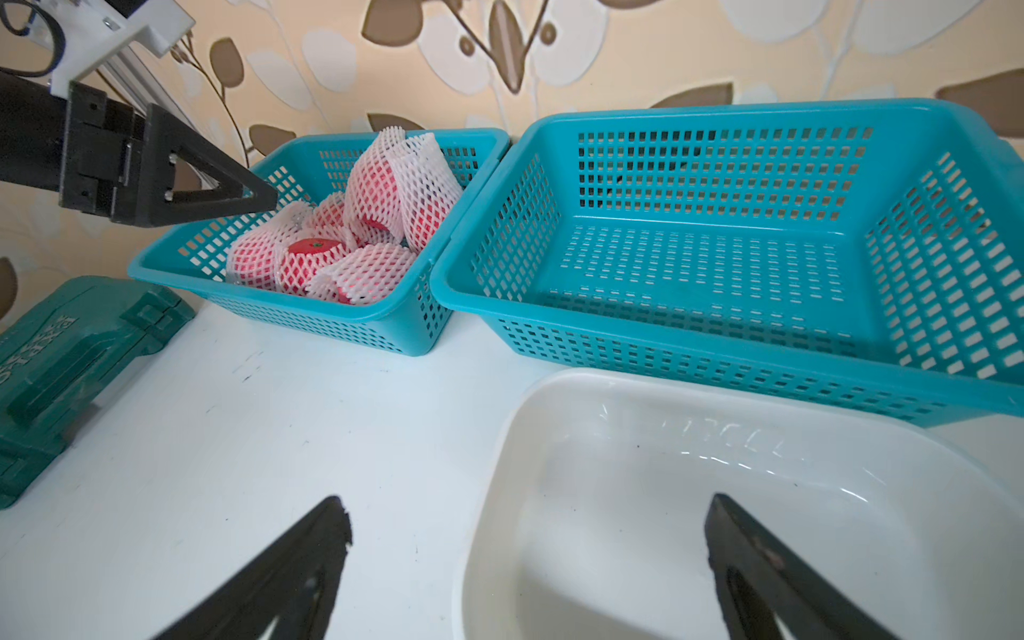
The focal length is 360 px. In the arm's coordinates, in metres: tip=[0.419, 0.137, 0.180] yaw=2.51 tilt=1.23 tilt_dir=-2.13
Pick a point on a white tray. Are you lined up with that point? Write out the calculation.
White tray: pixel (620, 449)
Spot straight below the gripper: (575, 607)
Offset right in the picture ≈ 0.041 m
Offset up in the picture ≈ 0.085 m
Picture right, in the arm's axes = (cos(yaw), sin(yaw)) = (cos(2.51), sin(2.51)) = (-0.807, 0.590)
Picture up, in the arm's axes = (-sin(yaw), cos(yaw)) = (-0.590, -0.807)
Move = offset right * picture right + offset up * picture up = 0.041 * (-0.807, 0.590) + 0.085 * (-0.590, -0.807) = (-0.083, -0.044) m
New position = tip + move = (0.419, 0.137) + (-0.083, -0.044) = (0.336, 0.093) m
Distance to move = sqrt((-0.083)^2 + (-0.044)^2) = 0.094 m
Lined up (within 0.02 m)? 0.094 >= 0.02, so no
